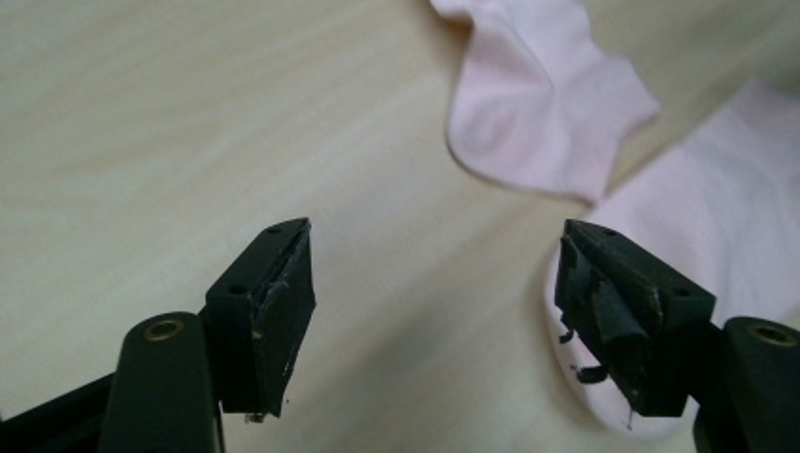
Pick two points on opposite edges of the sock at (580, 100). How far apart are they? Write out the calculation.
Physical span ~ 9.6 cm
Edge pixels: (455, 100), (653, 100)
Apparent span = 653 - 455 = 198 px
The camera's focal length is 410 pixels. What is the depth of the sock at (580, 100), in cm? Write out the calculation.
Distance from the camera = focal length * physical span / apparent span = 410 * 9.6 / 198 = 19.9 cm
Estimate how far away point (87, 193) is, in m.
0.162
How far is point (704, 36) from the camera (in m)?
0.211
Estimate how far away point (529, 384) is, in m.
0.145
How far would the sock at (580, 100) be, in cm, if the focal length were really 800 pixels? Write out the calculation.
Distance from the camera = focal length * physical span / apparent span = 800 * 9.6 / 198 = 38.8 cm
